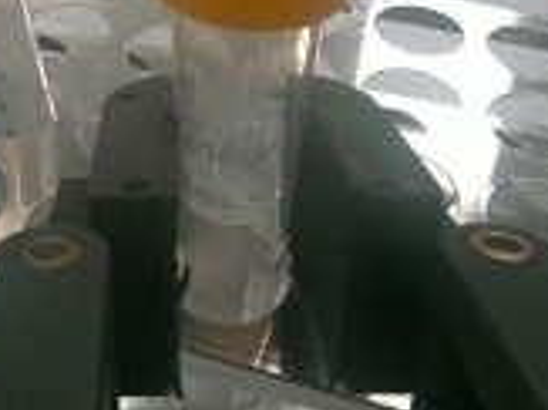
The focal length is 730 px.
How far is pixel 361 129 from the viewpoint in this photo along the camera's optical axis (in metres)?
0.09

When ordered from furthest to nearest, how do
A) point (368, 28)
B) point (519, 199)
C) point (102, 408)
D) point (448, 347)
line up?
point (368, 28)
point (519, 199)
point (448, 347)
point (102, 408)

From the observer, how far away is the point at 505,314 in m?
0.07

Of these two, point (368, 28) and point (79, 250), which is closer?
point (79, 250)

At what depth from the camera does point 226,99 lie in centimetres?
7.1

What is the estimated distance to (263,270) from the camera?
0.09 meters

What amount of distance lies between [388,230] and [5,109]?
0.213 feet

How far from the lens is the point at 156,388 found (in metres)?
0.08

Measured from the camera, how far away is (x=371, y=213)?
7.6 centimetres

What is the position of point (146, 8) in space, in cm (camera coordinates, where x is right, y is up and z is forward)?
(-2.6, 4.1, 14.7)

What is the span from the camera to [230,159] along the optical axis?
0.08 m

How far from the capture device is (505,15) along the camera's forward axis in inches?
6.27

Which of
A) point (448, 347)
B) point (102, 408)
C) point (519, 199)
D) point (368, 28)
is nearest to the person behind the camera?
point (102, 408)

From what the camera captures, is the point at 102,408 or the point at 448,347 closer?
the point at 102,408

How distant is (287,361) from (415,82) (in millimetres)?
64

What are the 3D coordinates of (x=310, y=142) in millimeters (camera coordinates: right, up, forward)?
(4, 7, 87)

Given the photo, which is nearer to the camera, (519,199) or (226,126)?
(226,126)

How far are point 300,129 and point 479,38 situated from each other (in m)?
0.08

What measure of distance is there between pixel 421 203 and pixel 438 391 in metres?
0.02

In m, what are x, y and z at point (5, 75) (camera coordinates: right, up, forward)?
(-0.041, 0.020, 0.107)

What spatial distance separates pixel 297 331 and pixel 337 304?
0.01m

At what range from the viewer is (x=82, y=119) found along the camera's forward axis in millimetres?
118
